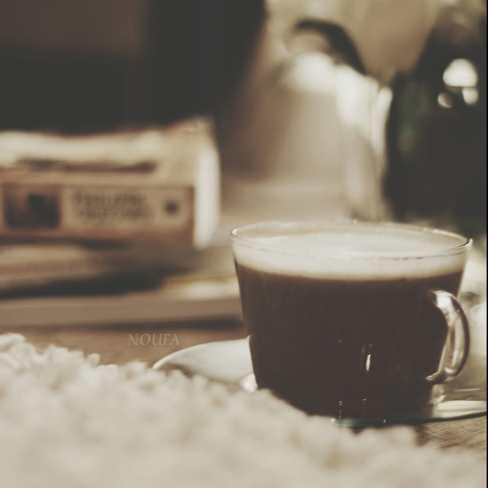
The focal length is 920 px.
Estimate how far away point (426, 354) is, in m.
0.373
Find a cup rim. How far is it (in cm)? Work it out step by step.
Pixel: (357, 254)
Edge pixels: (230, 234), (470, 244)
Size in the image = √((470 - 230)² + (244 - 234)²) = 240 px
Physical size ≈ 10.2 cm
Depth = focal length · physical size / size in the image = 920 · 10.2 / 240 = 39.1 cm
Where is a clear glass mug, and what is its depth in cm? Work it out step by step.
Pixel: (353, 314)
Edge pixels: (239, 285), (468, 341)
Size in the image = √((468 - 239)² + (341 - 285)²) = 236 px
Physical size ≈ 9.5 cm
Depth = focal length · physical size / size in the image = 920 · 9.5 / 236 = 37.0 cm
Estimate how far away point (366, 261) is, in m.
0.357
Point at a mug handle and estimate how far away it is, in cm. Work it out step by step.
Pixel: (453, 338)
Edge pixels: (447, 291), (451, 379)
Size in the image = √((451 - 447)² + (379 - 291)²) = 88 px
Physical size ≈ 3.5 cm
Depth = focal length · physical size / size in the image = 920 · 3.5 / 88 = 36.6 cm
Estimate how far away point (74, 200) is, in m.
0.523
